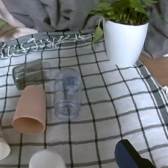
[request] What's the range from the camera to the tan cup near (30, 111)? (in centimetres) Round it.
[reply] 34 centimetres, roughly.
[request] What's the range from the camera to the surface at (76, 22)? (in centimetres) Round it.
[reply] 59 centimetres, roughly.
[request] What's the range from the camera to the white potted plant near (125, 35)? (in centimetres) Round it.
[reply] 44 centimetres, roughly.
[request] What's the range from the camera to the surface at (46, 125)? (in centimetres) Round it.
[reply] 39 centimetres, roughly.
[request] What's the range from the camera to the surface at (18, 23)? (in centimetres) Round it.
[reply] 63 centimetres, roughly.
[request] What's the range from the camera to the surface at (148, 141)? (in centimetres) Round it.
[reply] 35 centimetres, roughly.
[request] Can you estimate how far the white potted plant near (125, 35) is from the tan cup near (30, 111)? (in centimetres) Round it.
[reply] Straight line: 32 centimetres.
